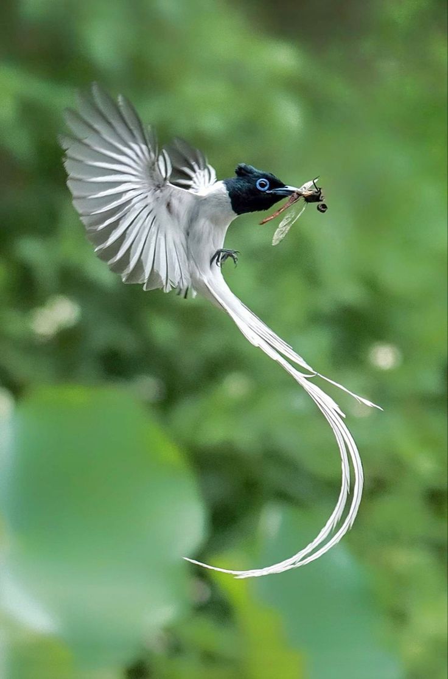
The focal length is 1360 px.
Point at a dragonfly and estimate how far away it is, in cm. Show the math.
Position in the image: (298, 209)
Edge pixels: (272, 244), (319, 186)
Apparent size = √((319 - 272)² + (244 - 186)²) = 75 px
Physical size ≈ 4.2 cm
Distance from the camera = focal length · physical size / apparent size = 1360 · 4.2 / 75 = 76.2 cm
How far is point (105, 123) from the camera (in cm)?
75.8
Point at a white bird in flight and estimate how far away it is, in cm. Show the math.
Position in the image: (186, 250)
Edge pixels: (91, 90), (353, 521)
Apparent size = √((353 - 91)² + (521 - 90)²) = 504 px
Physical size ≈ 27.0 cm
Distance from the camera = focal length · physical size / apparent size = 1360 · 27.0 / 504 = 72.9 cm
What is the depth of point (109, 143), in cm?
74.6
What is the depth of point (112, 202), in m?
0.731
